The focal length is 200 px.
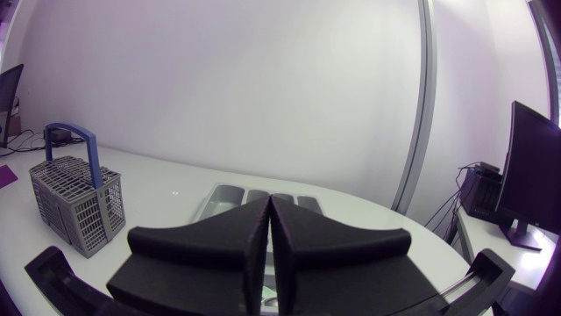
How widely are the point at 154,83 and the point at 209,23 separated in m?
0.35

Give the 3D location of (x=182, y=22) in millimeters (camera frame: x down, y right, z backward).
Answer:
(-540, -385, -670)

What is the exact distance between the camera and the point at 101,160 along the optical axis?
1.986 feet

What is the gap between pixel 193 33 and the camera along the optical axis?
686 millimetres

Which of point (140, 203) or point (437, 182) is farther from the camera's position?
point (437, 182)

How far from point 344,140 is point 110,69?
1169 millimetres

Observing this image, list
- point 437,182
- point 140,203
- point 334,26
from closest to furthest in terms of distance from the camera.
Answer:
point 140,203 < point 334,26 < point 437,182

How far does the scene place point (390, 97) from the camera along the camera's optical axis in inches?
30.30

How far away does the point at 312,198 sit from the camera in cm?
52.8

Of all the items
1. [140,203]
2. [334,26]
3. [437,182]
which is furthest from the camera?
[437,182]

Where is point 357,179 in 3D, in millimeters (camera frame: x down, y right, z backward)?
(143, 386, -842)

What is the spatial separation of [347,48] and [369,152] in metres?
0.46

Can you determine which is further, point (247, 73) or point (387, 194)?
point (387, 194)

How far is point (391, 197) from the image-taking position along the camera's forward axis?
87.2cm

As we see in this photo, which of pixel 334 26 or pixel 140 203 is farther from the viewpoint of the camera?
pixel 334 26

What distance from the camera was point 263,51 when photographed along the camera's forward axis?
0.72 m

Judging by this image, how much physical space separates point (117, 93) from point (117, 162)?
35.2 cm

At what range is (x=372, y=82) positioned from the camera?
755mm

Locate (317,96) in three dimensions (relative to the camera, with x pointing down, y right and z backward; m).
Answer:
(-0.203, 0.181, -0.763)

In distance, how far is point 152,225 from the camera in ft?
1.18

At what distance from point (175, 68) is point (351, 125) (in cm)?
77.4

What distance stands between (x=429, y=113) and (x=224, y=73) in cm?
78.2

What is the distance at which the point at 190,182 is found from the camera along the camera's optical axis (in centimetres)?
62.6
